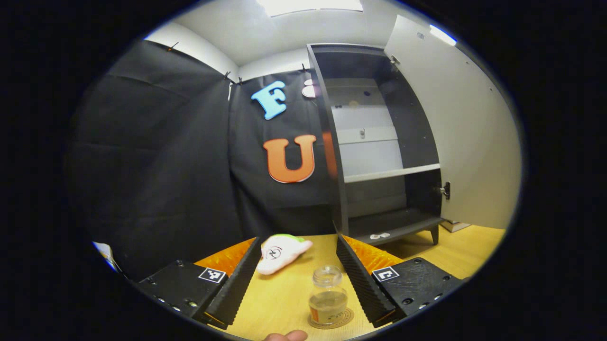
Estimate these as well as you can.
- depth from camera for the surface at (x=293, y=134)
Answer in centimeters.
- about 86.5 centimeters
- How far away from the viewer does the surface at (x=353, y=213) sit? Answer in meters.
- about 0.582 meters
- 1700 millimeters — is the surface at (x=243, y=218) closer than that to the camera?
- yes
